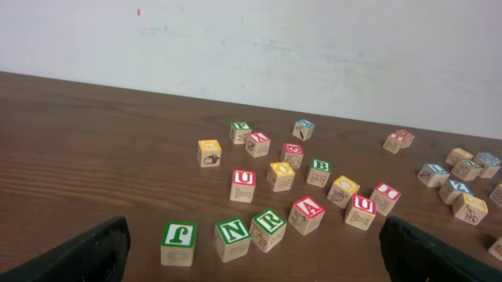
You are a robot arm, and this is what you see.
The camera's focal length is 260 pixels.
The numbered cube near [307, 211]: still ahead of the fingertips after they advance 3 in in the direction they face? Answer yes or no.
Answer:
yes
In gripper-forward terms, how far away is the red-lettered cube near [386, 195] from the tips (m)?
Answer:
0.21 m
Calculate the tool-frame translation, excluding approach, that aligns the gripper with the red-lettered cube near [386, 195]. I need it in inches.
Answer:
right by 7 in / down by 6 in
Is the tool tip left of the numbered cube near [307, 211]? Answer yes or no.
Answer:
yes
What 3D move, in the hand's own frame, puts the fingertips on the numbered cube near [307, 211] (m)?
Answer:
right by 0.07 m / down by 0.14 m / forward by 0.17 m
